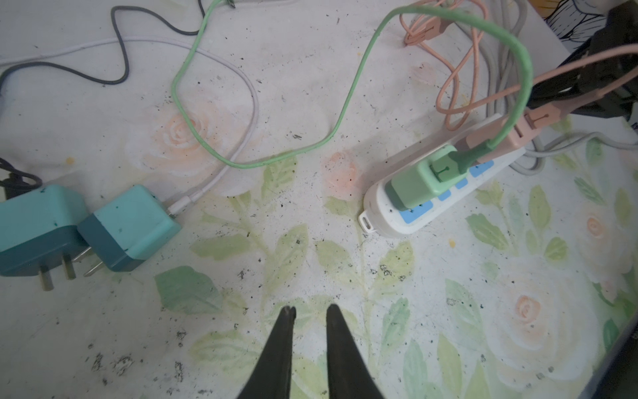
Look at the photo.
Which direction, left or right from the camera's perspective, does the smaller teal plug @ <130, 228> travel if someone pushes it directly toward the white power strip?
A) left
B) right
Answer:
B
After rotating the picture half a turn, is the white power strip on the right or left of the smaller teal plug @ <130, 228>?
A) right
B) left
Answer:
B
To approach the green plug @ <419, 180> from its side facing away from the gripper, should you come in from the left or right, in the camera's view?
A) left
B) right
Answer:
B
